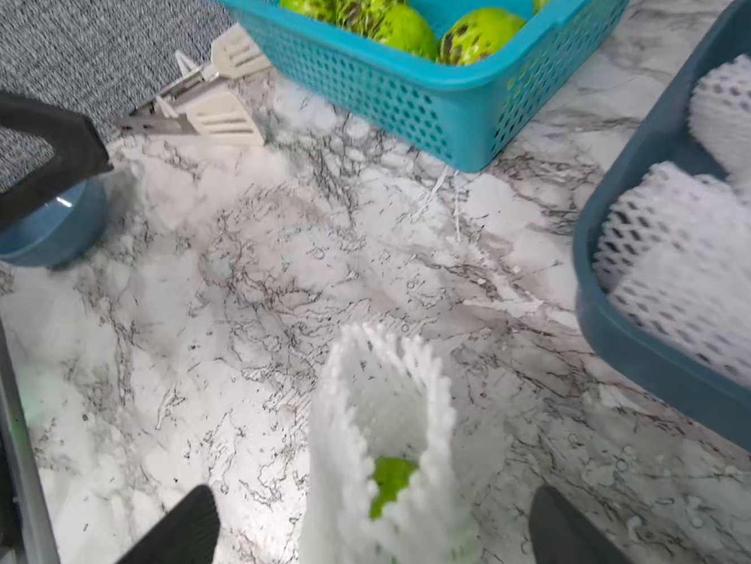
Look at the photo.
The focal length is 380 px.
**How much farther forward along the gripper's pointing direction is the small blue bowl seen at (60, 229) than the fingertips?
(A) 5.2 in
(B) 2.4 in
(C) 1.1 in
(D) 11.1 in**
(D)

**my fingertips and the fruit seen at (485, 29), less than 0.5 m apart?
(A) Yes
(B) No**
(A)

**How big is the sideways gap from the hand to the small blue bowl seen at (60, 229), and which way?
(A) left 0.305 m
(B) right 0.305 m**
(A)

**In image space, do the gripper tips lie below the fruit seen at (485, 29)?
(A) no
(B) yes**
(B)

